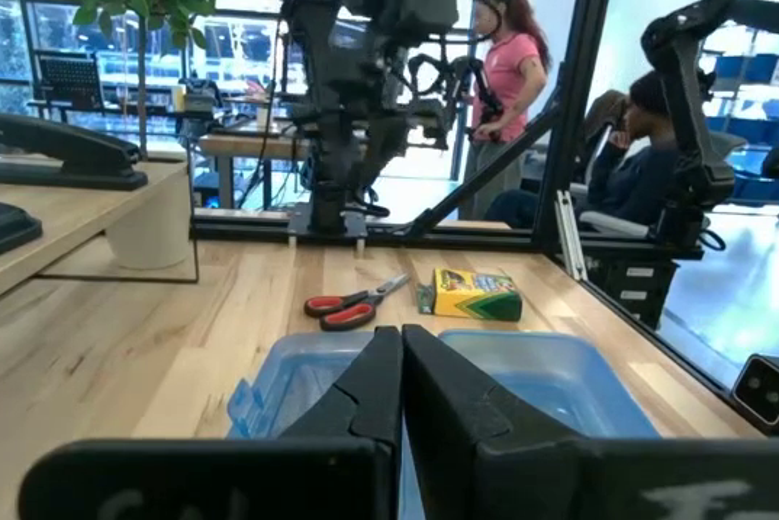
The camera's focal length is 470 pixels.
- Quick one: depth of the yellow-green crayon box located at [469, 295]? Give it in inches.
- Somewhere near 21.4 inches.
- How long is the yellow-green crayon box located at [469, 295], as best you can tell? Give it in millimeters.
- About 121 millimeters.
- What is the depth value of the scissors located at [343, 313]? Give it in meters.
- Its depth is about 0.519 meters.
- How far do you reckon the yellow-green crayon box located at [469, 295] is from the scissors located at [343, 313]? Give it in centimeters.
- Roughly 14.8 centimeters in a straight line.
